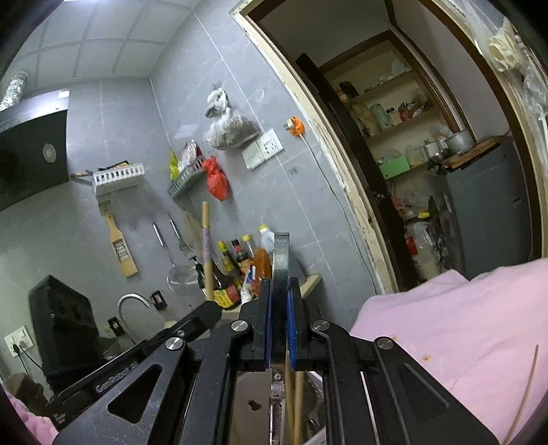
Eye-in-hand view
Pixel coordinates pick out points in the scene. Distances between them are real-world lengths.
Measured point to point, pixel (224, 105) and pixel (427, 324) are 34.2 inches apart.
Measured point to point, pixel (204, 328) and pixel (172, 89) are 50.8 inches apart.
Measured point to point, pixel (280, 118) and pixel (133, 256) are 32.1 inches apart.
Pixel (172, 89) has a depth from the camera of 35.8 inches.
